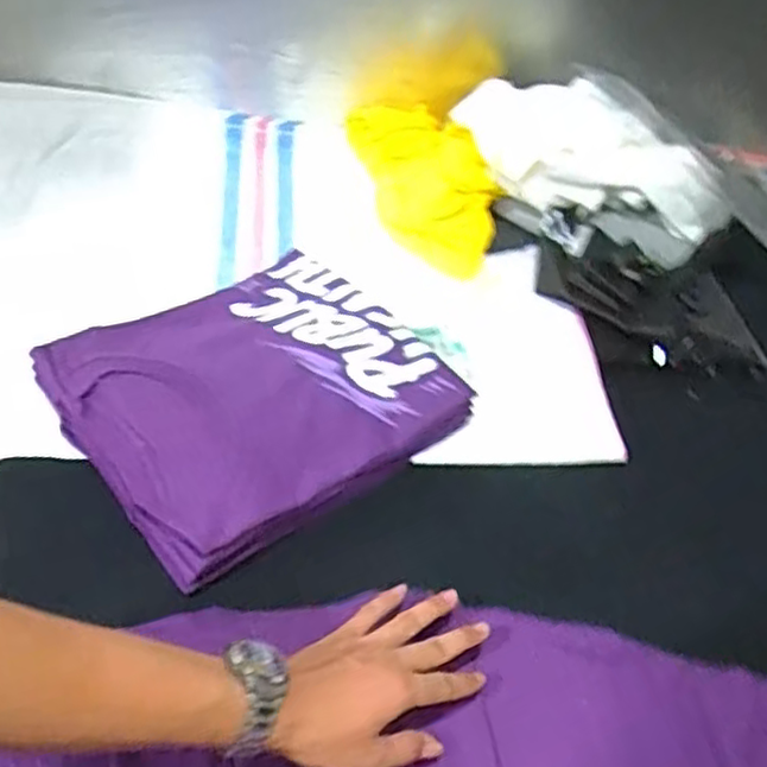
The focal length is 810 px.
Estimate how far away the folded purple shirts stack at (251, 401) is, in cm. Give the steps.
Endpoints: (105, 482), (391, 311)
Actual span ~ 32.2 cm
Span in pixels = sqrt((391 - 105)**2 + (482 - 311)**2) = 333 px
Distance = focal length * actual span / span in pixels = 810 * 32.2 / 333 = 78.3 cm
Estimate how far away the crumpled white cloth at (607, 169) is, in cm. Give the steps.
Endpoints: (487, 80), (687, 261)
Actual span ~ 32.5 cm
Span in pixels = sqrt((687 - 487)**2 + (261 - 80)**2) = 270 px
Distance = focal length * actual span / span in pixels = 810 * 32.5 / 270 = 97.5 cm
